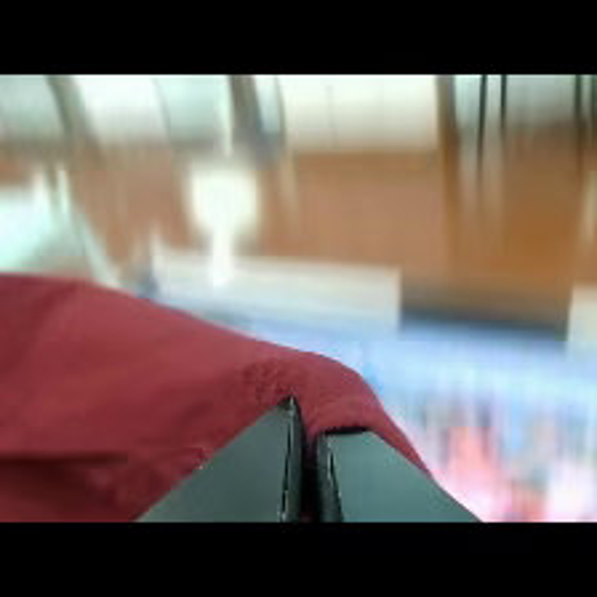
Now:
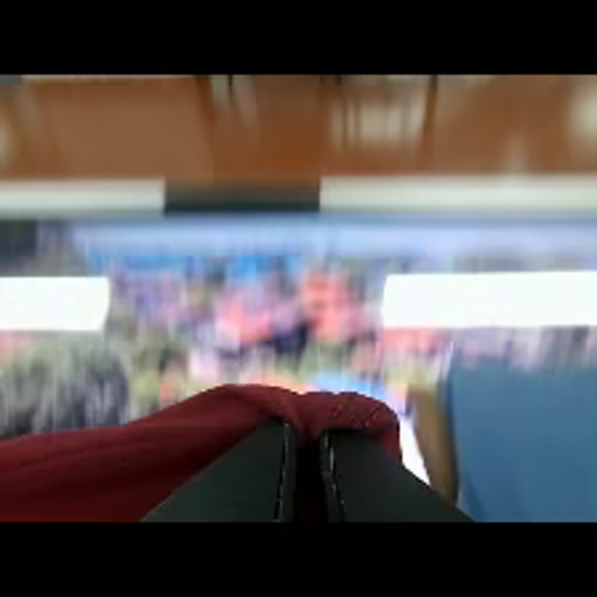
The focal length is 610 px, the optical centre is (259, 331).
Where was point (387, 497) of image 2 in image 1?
on the gripper
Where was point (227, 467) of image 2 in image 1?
on the gripper
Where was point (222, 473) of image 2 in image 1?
on the gripper
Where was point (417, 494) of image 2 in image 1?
on the gripper
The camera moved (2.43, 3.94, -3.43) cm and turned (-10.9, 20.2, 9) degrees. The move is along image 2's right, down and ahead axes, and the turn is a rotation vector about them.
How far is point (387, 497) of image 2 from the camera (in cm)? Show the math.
Same point in image 1: it moves with the camera, so can't triangulate
Estimated depth ≈ 11.3 cm
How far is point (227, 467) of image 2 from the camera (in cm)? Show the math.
Same point in image 1: it moves with the camera, so can't triangulate
Estimated depth ≈ 12.4 cm
